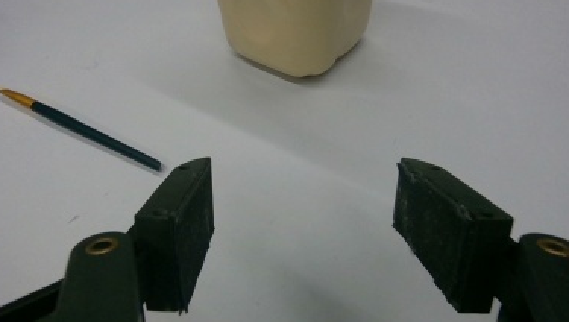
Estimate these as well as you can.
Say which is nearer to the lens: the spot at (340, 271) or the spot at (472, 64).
spot at (340, 271)
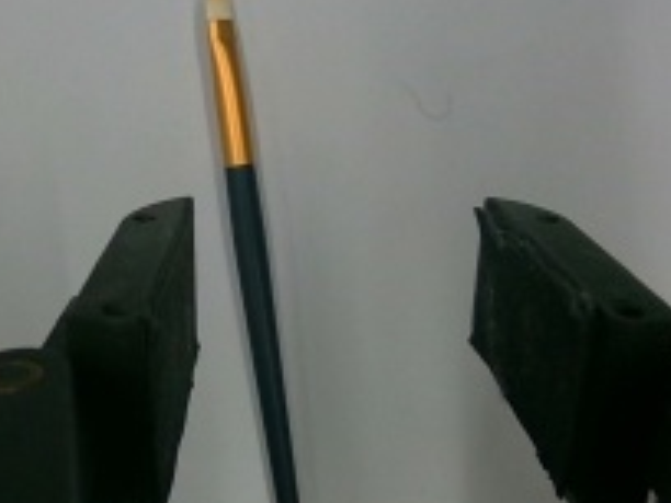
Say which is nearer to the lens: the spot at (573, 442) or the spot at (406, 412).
spot at (573, 442)
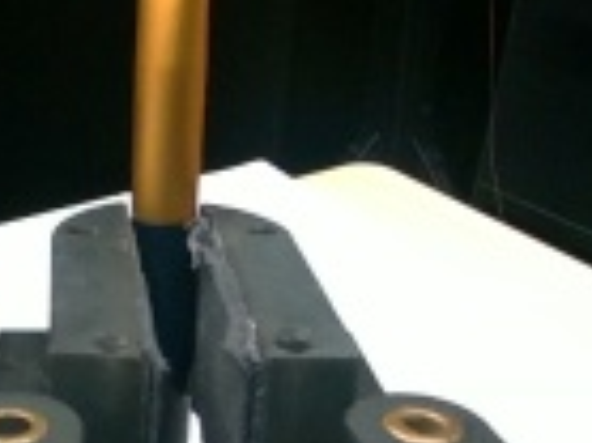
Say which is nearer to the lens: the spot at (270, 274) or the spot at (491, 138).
spot at (270, 274)
